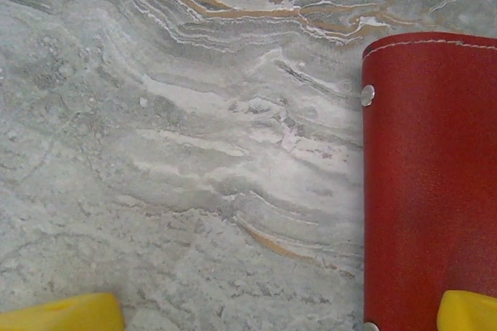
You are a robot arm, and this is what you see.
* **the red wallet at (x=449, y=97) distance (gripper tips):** 8.0cm
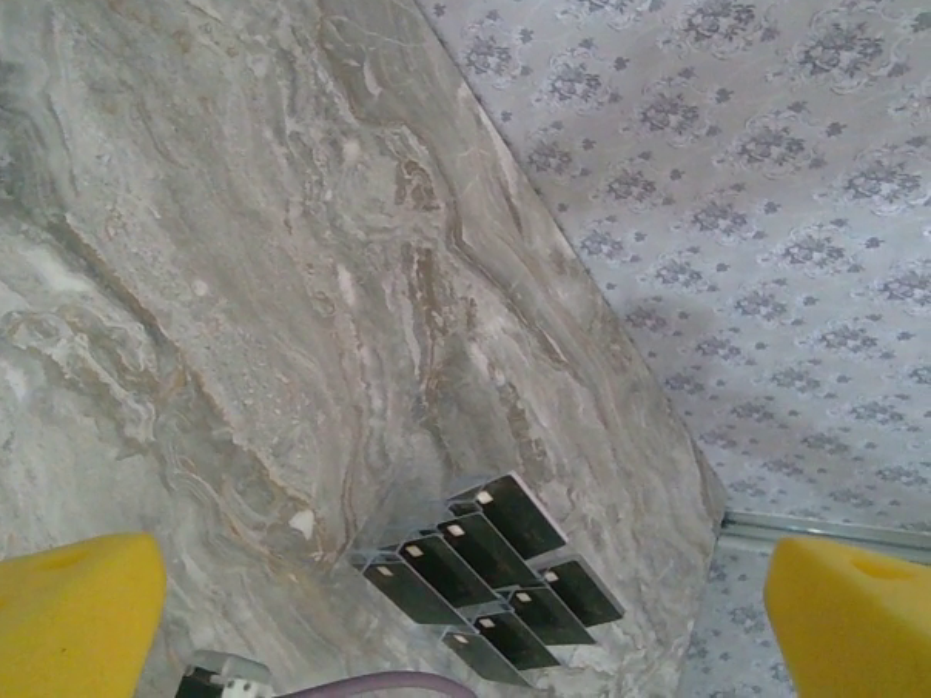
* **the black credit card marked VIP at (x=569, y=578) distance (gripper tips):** 41.6cm
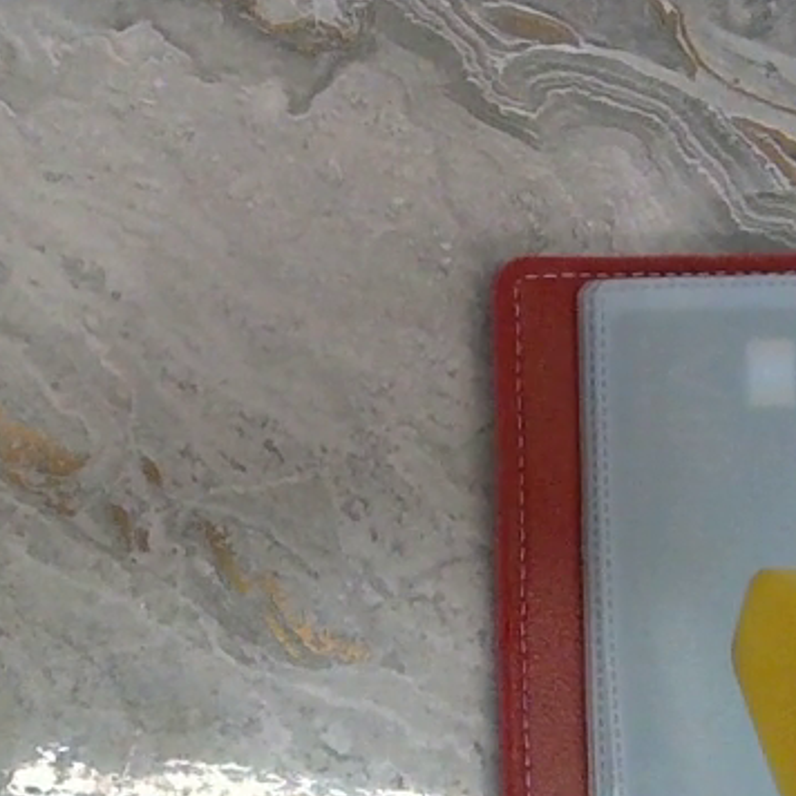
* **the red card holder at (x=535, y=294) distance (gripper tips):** 6.9cm
